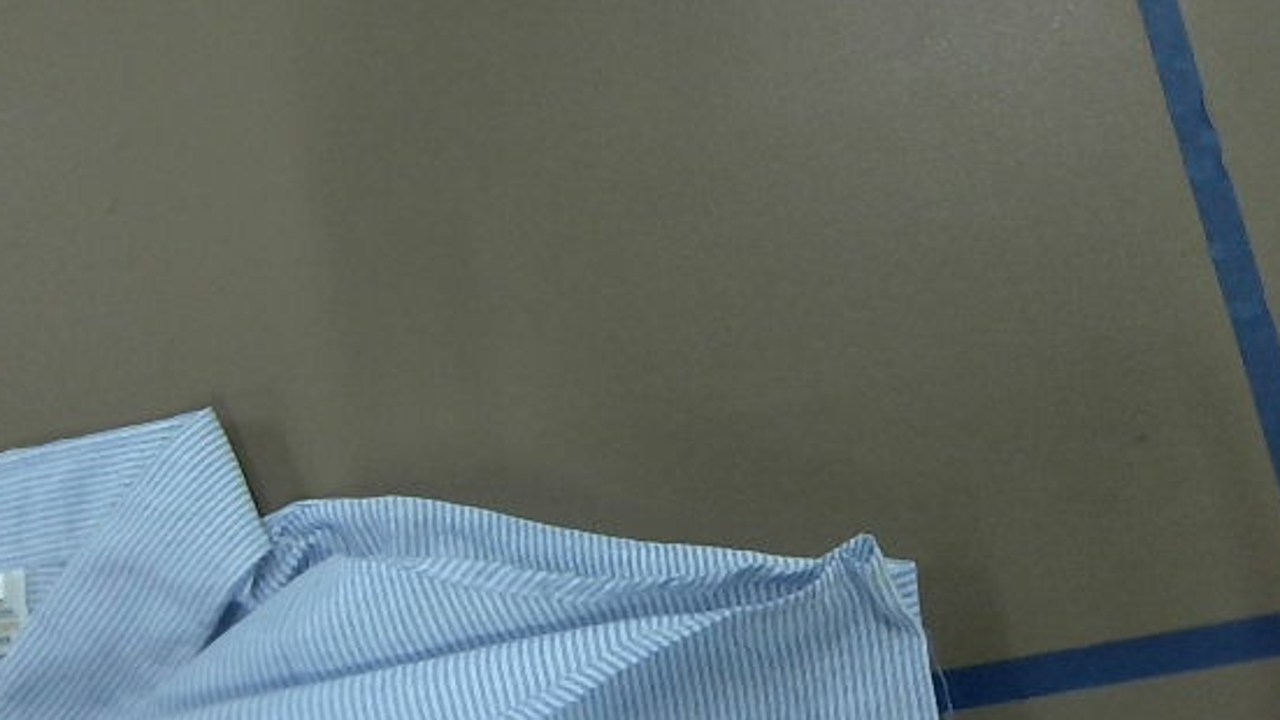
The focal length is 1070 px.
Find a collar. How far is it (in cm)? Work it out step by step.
Position in the image: (142, 509)
Endpoints: (79, 438), (135, 701)
Span in pixels = sqrt((135 - 79)**2 + (701 - 438)**2) = 269 px
True span ~ 8.1 cm
Distance from the camera = focal length * true span / span in pixels = 1070 * 8.1 / 269 = 32.2 cm
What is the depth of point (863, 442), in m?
0.286
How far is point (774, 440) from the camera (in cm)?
29.1
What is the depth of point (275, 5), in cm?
34.7
